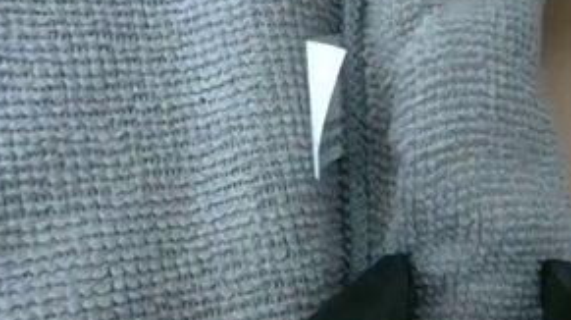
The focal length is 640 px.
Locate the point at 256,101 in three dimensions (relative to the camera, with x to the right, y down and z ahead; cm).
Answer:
(-0.4, -0.9, 10.0)

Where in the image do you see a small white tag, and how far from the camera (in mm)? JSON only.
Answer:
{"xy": [324, 101], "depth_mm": 101}

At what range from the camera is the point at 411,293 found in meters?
0.098

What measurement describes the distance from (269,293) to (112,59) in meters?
0.042

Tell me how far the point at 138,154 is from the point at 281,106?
0.022 m

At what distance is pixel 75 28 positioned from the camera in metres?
0.101

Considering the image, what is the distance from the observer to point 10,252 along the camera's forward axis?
90 mm

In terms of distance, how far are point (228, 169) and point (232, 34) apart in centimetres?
2.1

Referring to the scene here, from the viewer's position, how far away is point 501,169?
96mm

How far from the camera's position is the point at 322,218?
0.099m

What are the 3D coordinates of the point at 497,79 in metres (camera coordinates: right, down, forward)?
(0.034, -0.013, 0.098)

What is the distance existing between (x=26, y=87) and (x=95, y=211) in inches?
0.76

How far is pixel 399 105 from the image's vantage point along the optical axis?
10.0cm

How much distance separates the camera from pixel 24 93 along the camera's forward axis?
0.313 ft

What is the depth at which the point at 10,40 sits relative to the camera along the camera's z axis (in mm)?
97
